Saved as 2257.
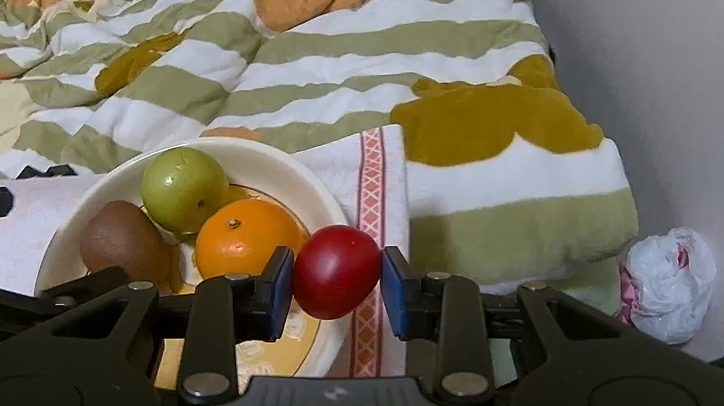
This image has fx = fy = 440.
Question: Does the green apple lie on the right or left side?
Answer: Left

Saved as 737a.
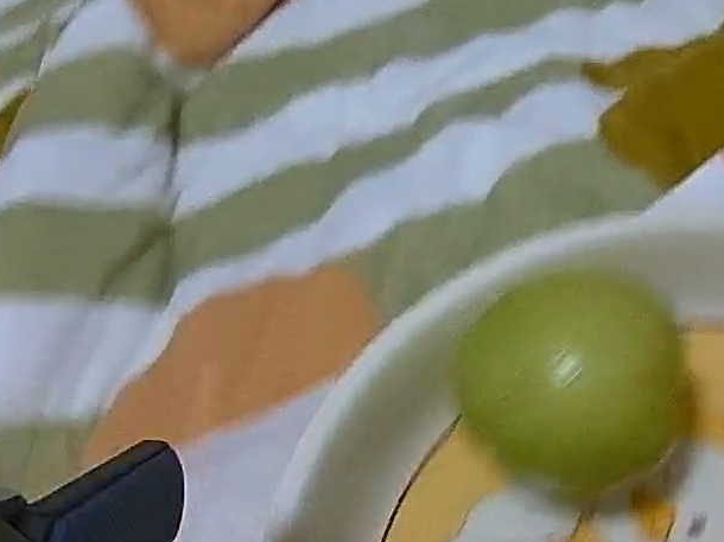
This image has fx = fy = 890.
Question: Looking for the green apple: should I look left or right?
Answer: Right

